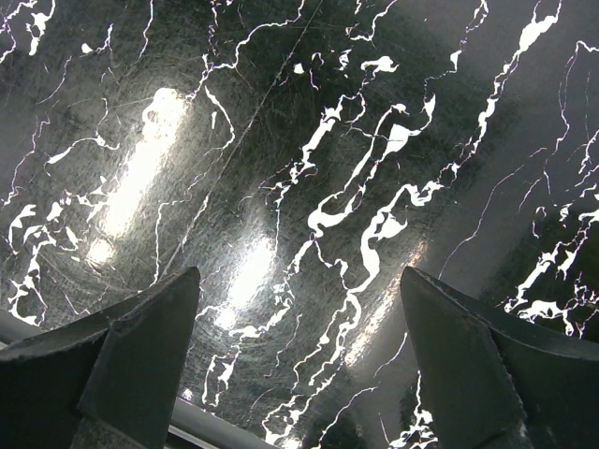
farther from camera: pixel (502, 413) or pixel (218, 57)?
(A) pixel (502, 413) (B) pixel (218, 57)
B
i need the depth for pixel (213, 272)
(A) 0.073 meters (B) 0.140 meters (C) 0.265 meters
C
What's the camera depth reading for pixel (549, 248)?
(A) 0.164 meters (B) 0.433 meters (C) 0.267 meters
C
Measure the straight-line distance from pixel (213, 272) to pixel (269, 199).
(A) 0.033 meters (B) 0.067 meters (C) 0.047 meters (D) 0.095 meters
B
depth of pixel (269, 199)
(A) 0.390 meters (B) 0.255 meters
B
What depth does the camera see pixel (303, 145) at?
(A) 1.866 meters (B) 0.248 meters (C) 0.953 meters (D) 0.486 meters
B
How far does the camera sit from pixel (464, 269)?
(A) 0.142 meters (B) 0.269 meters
B
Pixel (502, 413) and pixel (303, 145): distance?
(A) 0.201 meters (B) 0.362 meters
A
